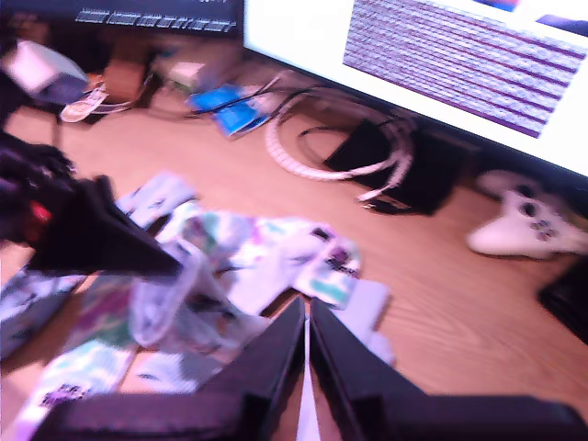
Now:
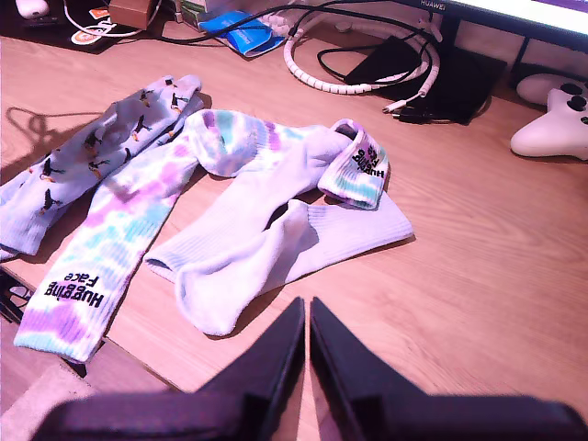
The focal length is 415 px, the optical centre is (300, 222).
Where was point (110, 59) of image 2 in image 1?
[101, 134]
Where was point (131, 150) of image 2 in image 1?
hidden
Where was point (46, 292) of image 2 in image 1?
[39, 404]
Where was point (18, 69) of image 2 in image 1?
hidden
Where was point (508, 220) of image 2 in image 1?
[463, 321]
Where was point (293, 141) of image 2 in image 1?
[274, 235]
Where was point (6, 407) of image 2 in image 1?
out of view
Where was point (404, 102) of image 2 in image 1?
[375, 193]
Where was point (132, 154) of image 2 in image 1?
hidden
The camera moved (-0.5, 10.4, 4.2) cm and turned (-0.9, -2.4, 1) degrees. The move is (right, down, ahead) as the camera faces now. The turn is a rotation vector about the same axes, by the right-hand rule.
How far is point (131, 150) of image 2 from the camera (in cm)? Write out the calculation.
Same point in image 1: hidden, so can't triangulate
Estimated depth ≈ 46.1 cm
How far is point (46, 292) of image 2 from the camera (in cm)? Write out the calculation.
Same point in image 1: (39, 404)
Lens distortion: small
With the camera's turn undone = (39, 404) rotated by (0.9, 2.4, -1) degrees = (67, 396)
Disparity in y = 396 - 292 = 104 px
Pixels from centre = 396 - 222 = 174 px
Depth = (focal length · move down - pixels from centre · move ahead) / disparity = (415 · 10.4 - 174 · 4.2) / 104 = (4316 - 730.8) / 104 = 3585.2 / 104 = 34.5 cm
